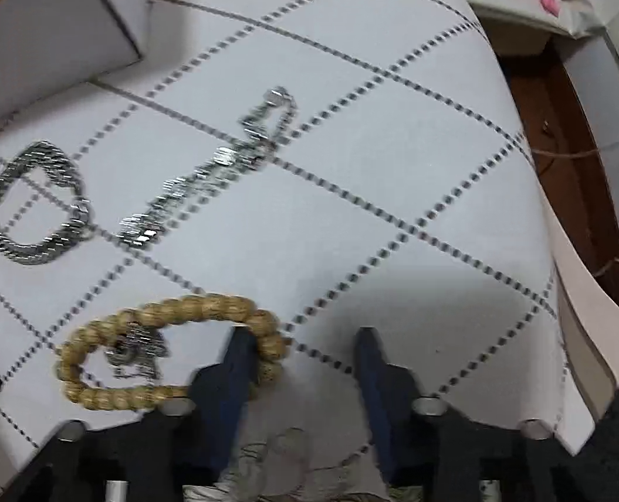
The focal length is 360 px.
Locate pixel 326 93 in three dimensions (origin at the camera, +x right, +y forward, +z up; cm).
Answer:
(0.7, 13.9, 6.5)

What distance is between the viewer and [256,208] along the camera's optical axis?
135 millimetres

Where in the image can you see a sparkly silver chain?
[210,164]

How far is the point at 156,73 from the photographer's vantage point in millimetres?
140

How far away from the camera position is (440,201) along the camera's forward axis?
0.443 ft

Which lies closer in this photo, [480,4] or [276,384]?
[276,384]

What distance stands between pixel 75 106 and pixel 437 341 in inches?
7.62

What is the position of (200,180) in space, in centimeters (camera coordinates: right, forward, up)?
(-4.3, 13.5, 2.8)

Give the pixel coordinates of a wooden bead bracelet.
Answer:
[163, 310]

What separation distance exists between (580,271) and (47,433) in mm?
307

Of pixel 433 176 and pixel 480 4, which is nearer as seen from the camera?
pixel 433 176

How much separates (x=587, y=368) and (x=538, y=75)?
0.750 meters

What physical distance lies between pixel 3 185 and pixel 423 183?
202mm

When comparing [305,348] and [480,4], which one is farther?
[480,4]

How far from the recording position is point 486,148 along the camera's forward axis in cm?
13.6

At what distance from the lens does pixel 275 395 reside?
0.128 meters

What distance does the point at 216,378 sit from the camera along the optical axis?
0.293 ft

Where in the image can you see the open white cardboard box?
(22,12)

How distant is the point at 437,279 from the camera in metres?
0.132

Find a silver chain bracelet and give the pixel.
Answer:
[35, 198]

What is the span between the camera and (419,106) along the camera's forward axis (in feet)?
0.455
